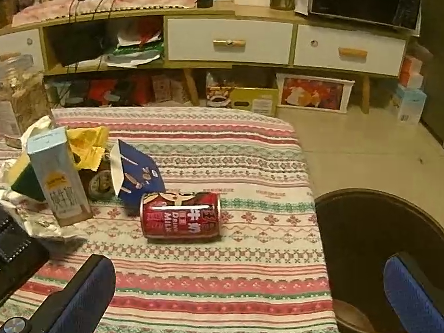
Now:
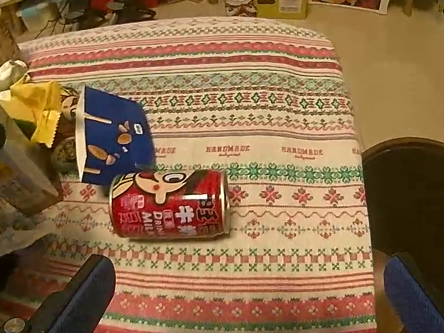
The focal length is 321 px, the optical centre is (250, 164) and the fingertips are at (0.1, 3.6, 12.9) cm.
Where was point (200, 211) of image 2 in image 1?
[204, 212]
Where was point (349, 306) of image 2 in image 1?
[309, 285]
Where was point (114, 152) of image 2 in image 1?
[141, 182]
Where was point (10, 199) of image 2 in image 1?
[53, 206]
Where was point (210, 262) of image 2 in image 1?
[207, 255]
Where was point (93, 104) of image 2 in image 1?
[124, 150]
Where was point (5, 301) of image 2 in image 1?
[36, 283]
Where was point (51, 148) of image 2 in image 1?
[93, 174]
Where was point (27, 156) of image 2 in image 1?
[78, 174]
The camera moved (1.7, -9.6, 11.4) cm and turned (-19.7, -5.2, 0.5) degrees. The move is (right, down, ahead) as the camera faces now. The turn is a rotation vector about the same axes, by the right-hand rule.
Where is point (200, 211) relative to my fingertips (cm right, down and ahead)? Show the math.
Match in image 1: (204, 212)
Lens distortion: small
Without the rotation = (204, 212) rotated by (19.7, 5.2, -0.5) degrees = (233, 101)
Shift in y = 101 − 211 = -110 px
Pixels from centre = 101 − 164 = -63 px
Depth = (focal length × move down − pixels from centre × move ahead) ÷ shift = (321 × (-9.6) − (-63) × 11.4) ÷ (-110) = (-3081.6 − (-718.2)) ÷ (-110) = -2363.4 ÷ (-110) = 21.5 cm
Right of the camera = (x − centre x) × depth ÷ focal length = (200 − 250) × 21.5 ÷ 321 = -3.3 cm
Down from the camera = (y − centre y) × depth ÷ focal length = (211 − 164) × 21.5 ÷ 321 = 3.1 cm
Offset = (right, down, depth) − fingertips = (-3.3, 3.1, 21.5) − (0.1, 3.6, 12.9) = (-3.4, -0.5, 8.6) cm
Between the fingers? no
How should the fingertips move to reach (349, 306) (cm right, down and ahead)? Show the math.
Match in image 1: (309, 285)
Lens distortion: significant, but it mostly cancels in the depth
Without the rotation = (309, 285) rotated by (19.7, 5.2, -0.5) degrees = (336, 170)
Shift in y = 170 − 306 = -136 px
Pixels from centre = 170 − 164 = 6 px
Depth = (focal length × move down − pixels from centre × move ahead) ÷ shift = (321 × (-9.6) − 6 × 11.4) ÷ (-136) = (-3081.6 − 68.4) ÷ (-136) = -3150 ÷ (-136) = 23.2 cm
Right of the camera ≈ 7.9 cm
Down from the camera ≈ 11.4 cm
Offset = (right, down, depth) − fingertips = (7.9, 11.4, 23.2) − (0.1, 3.6, 12.9) = (7.8, 7.8, 10.3) cm
Between the fingers? no
